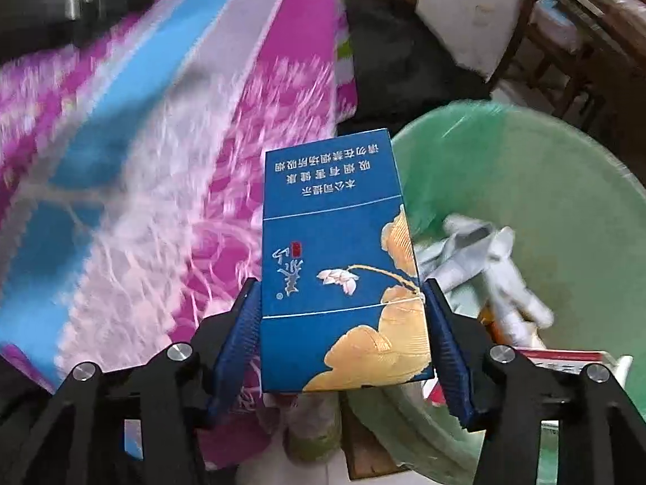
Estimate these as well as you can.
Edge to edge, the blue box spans five centimetres.
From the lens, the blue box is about eleven centimetres away.
